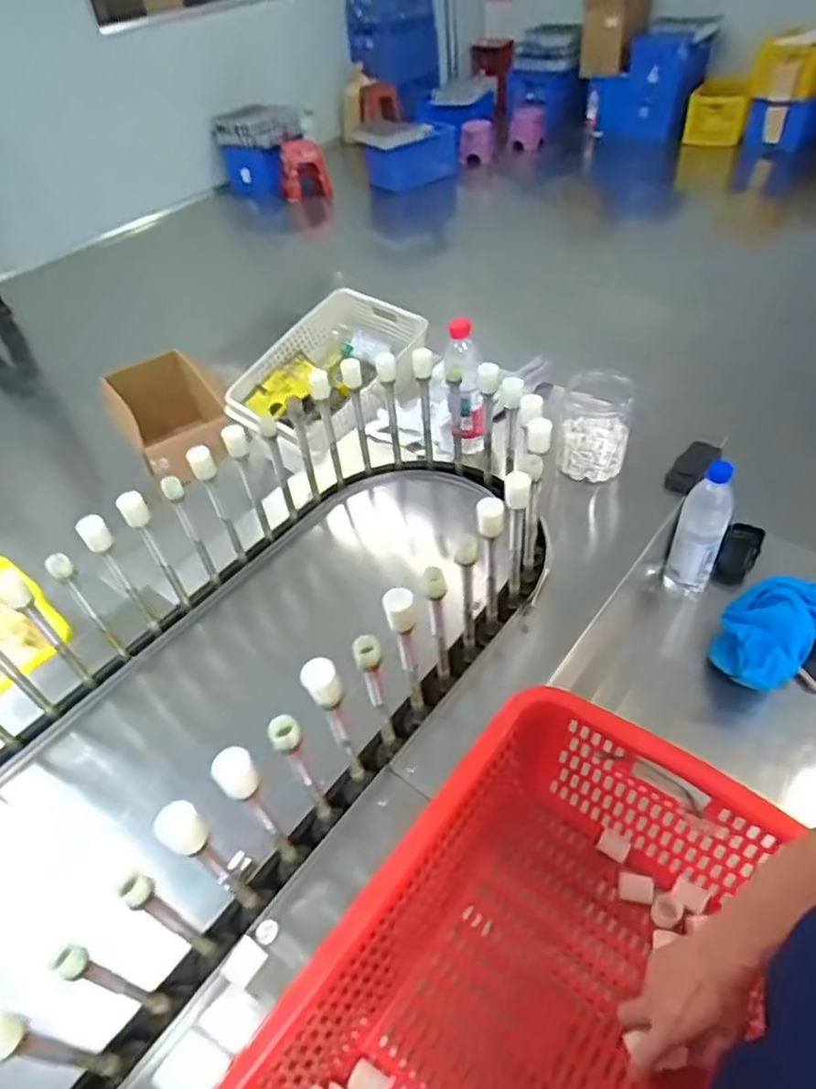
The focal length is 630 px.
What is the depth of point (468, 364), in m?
0.969
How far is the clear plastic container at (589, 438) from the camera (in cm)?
99.2
